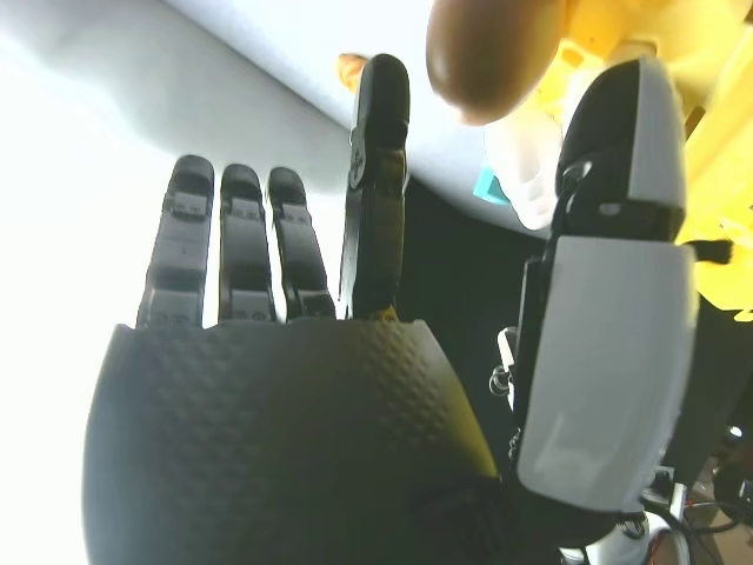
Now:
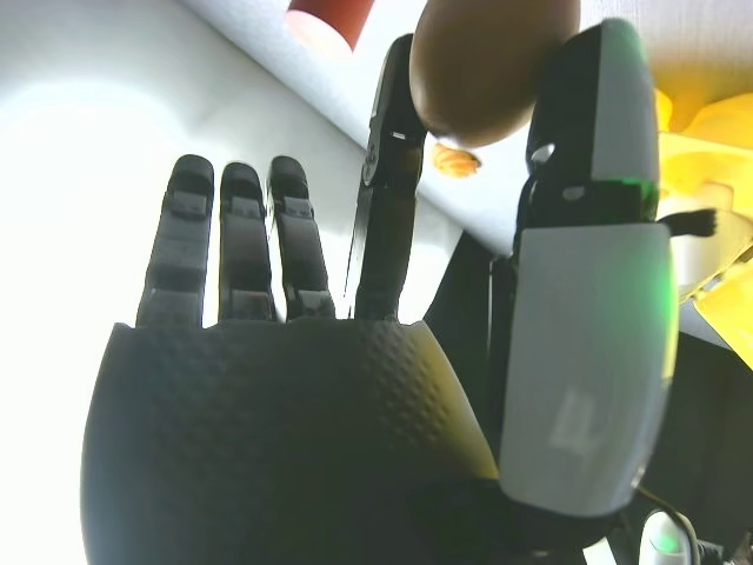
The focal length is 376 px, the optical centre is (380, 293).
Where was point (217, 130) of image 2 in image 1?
[83, 57]
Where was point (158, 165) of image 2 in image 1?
[13, 102]
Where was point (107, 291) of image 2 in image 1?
out of view
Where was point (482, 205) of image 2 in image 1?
[417, 137]
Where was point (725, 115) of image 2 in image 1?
out of view
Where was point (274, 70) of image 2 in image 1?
out of view
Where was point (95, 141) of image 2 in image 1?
out of view
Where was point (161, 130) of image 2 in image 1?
[9, 58]
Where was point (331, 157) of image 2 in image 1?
[238, 91]
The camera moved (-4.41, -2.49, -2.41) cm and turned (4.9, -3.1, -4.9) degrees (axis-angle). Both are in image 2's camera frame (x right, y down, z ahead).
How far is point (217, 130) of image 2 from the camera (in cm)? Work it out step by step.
In image 1: (83, 57)
Lens distortion: too large to triangulate
Depth ~ 28.0 cm
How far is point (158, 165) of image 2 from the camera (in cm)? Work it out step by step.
In image 1: (13, 102)
Lens distortion: too large to triangulate
Depth ~ 26.2 cm
